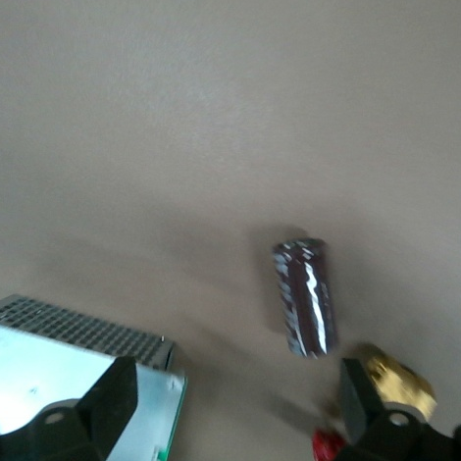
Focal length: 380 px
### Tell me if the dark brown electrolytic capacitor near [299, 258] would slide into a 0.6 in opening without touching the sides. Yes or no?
No.

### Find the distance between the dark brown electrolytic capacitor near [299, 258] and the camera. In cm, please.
21 cm.

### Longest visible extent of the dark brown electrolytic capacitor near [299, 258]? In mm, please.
66 mm.

